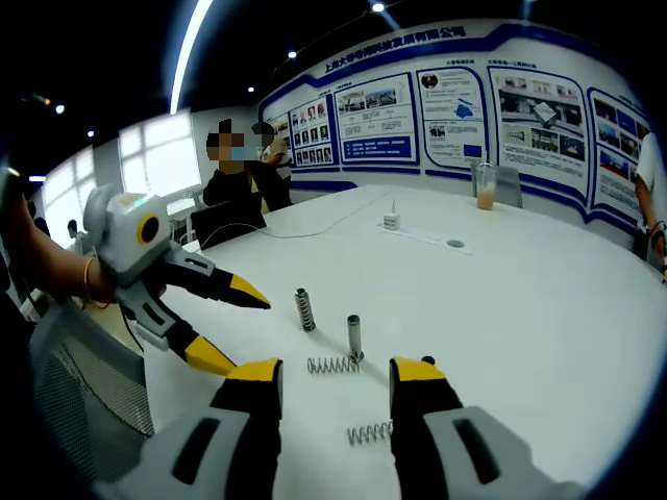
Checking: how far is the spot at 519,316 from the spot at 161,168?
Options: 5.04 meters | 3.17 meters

5.04 meters

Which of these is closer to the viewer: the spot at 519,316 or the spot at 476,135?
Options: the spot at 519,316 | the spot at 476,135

the spot at 519,316

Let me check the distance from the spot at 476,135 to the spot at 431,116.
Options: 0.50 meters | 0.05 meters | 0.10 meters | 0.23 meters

0.50 meters

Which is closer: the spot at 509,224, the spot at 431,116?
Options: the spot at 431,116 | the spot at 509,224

the spot at 509,224

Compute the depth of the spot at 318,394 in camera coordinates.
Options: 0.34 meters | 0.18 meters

0.18 meters

